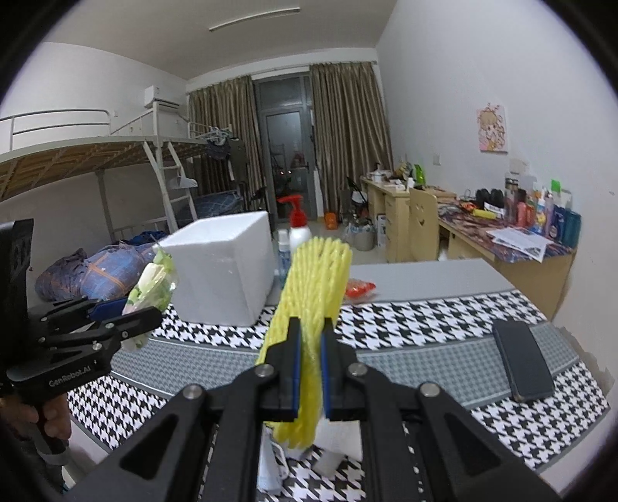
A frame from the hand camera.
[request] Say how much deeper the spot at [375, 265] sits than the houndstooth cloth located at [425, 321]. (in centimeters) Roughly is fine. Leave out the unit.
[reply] 21
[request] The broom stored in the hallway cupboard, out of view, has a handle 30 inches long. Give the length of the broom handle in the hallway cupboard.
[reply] The broom handle is 30 inches long.
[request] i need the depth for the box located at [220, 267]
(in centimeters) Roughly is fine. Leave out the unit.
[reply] 35
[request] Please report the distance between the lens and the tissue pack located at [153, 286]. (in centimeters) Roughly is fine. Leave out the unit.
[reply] 16
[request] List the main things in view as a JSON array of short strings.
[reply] ["black gripper", "yellow ridged item", "white box", "pump bottle", "red packet", "black phone-like object", "patterned table cover", "loft bed", "ladder", "curtains", "glass door", "desks", "chair", "wall picture", "air conditioner", "hand"]
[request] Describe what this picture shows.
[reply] A black gripper holds a yellow, ridged item above a table with a houndstooth-patterned cover in a room with a loft bed, desks and curtains.
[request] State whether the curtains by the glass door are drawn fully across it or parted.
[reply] Parted
